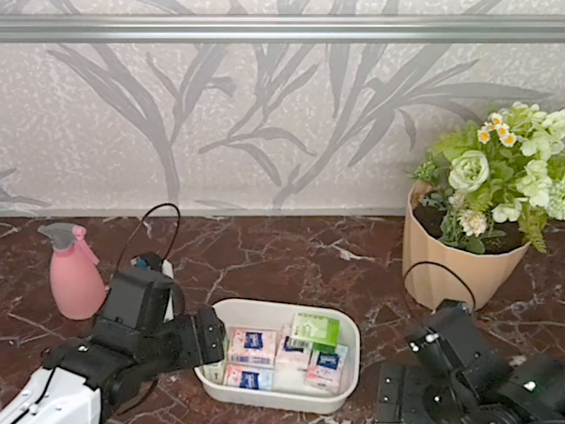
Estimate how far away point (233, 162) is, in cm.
118.6
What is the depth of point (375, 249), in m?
1.184
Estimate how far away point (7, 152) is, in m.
1.156
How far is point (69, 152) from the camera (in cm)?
116.2
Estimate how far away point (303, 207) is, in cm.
126.4
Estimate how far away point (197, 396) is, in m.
0.986
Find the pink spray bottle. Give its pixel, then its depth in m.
(78, 290), 1.047 m
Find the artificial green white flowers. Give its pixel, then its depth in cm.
(487, 175), 89.7 cm
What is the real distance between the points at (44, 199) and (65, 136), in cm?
16.4
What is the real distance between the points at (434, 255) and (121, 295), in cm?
51.3
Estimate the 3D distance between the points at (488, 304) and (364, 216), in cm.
28.9
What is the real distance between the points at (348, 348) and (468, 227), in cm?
26.1
